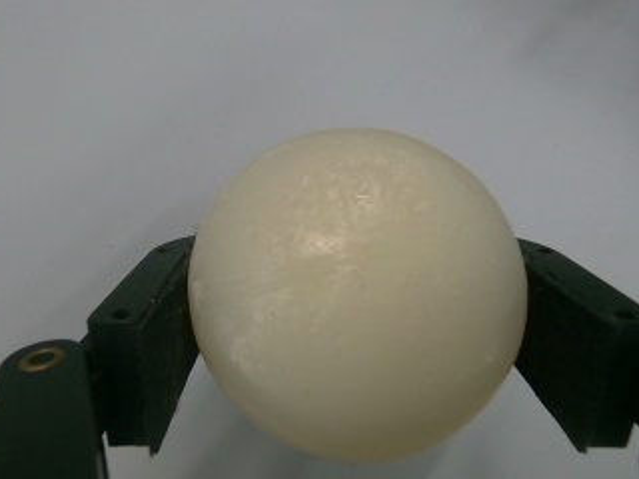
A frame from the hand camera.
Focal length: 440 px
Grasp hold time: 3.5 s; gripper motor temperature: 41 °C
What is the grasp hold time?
The grasp hold time is 3.5 s.
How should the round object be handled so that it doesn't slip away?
Grip it evenly on opposite sides.
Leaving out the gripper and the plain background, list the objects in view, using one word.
Ball
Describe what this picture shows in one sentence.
A scuffed cream-coloured ball sits between the two dark jaws of a gripper, in front of a plain pale grey surface.
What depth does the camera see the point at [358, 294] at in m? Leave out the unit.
0.067
